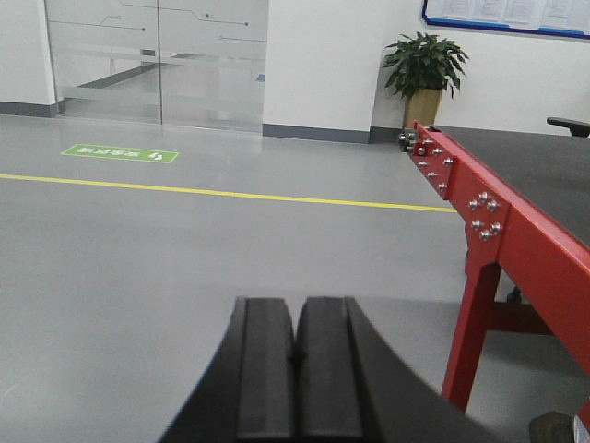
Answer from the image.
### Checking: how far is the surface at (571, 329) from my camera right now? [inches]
Approximately 21.3in.

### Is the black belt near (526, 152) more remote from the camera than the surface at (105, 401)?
no

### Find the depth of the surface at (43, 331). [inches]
The depth is 59.1in.

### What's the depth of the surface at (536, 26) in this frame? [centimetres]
It's about 385.1cm away.

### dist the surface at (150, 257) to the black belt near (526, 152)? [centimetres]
That's roughly 150.9cm.

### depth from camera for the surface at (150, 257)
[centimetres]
I'd estimate 197.1cm.

